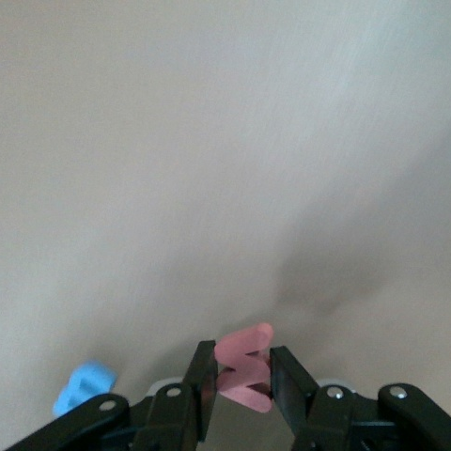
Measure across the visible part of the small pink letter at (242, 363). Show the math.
Real span ≈ 3.3 cm
Edge pixels: (242, 405), (243, 329)
Span in pixels = sqrt((243 - 242)^2 + (405 - 329)^2) = 76 px
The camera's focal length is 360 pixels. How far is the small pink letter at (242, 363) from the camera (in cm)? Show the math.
Distance = focal length * real span / span in pixels = 360 * 3.3 / 76 = 15.6 cm
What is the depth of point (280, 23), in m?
0.199
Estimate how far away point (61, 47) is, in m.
0.206
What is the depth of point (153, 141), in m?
0.208
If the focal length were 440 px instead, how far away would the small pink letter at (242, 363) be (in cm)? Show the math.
Distance = focal length * real span / span in pixels = 440 * 3.3 / 76 = 19.1 cm
